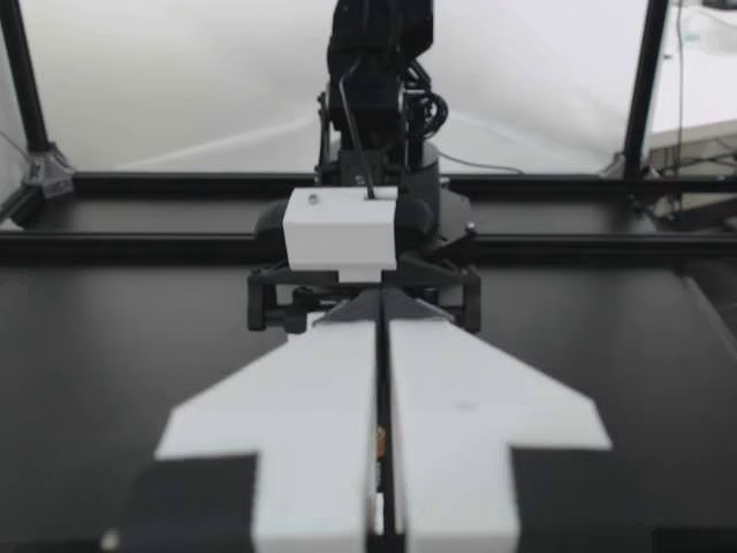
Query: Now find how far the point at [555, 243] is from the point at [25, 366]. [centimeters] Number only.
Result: 50.4
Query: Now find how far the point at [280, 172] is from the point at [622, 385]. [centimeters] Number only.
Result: 50.8
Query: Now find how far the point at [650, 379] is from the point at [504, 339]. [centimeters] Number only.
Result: 12.2
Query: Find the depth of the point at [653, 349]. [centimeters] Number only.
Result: 61.9
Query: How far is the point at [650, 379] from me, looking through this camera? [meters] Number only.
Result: 0.586
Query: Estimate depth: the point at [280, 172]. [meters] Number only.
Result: 0.912
